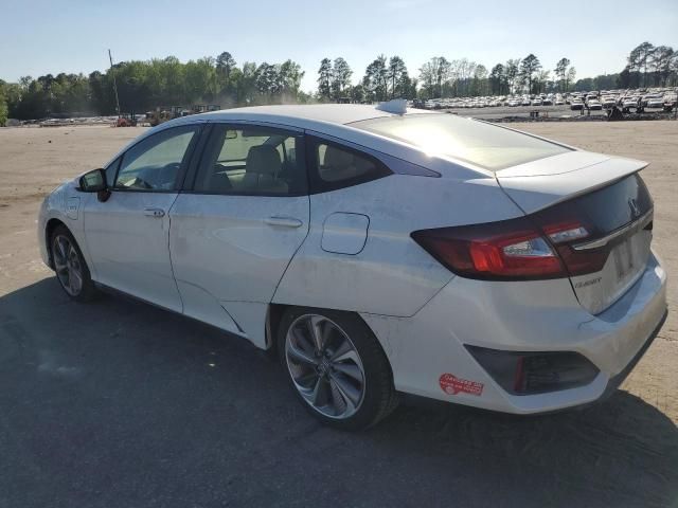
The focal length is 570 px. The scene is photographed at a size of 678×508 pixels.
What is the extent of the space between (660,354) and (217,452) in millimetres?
2854

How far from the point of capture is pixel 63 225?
5070mm

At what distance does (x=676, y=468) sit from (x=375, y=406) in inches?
54.5

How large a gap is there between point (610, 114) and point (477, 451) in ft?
144

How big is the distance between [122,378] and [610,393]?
2.88 meters

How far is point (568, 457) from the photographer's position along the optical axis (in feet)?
8.89

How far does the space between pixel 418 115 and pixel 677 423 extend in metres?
2.27

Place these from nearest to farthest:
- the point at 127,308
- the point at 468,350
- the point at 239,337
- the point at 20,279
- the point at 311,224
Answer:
the point at 468,350
the point at 311,224
the point at 239,337
the point at 127,308
the point at 20,279

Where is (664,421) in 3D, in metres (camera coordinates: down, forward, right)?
(0.87, 2.96, 1.68)

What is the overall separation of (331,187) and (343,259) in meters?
0.42

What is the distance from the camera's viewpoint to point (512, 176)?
8.45ft

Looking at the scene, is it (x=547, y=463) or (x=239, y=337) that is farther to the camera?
(x=239, y=337)

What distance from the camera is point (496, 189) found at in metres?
2.42

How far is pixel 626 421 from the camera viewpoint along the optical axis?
2.97 metres

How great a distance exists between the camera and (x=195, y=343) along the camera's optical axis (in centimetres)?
424

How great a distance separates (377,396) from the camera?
109 inches

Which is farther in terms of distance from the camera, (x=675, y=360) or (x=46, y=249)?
(x=46, y=249)

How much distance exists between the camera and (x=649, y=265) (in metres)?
3.12

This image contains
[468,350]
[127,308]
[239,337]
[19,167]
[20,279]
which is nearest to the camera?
[468,350]

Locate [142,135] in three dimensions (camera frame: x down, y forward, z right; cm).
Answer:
(-87, 424, -146)

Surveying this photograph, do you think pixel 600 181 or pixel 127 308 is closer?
pixel 600 181

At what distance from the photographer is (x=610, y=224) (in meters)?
2.57

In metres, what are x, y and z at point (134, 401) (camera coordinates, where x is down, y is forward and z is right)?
(0.88, 3.42, -1.22)
